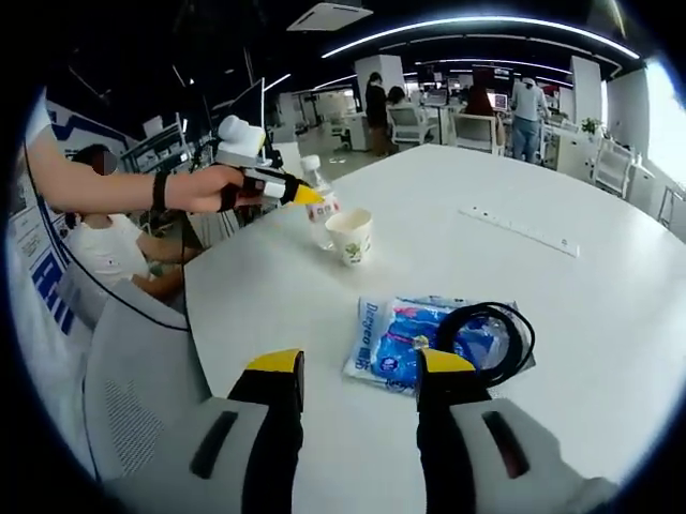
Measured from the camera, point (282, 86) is 3.86 meters away.
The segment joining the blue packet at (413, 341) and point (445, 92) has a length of 3.65 meters.
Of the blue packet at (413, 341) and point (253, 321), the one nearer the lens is the blue packet at (413, 341).
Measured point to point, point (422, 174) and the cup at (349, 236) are 0.47 meters apart.
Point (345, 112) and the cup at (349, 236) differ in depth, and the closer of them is the cup at (349, 236).
